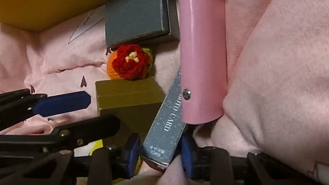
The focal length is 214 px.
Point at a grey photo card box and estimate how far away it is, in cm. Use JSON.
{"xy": [167, 127], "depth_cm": 12.6}
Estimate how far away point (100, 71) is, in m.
0.259
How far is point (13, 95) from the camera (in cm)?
17.4
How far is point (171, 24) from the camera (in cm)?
20.1
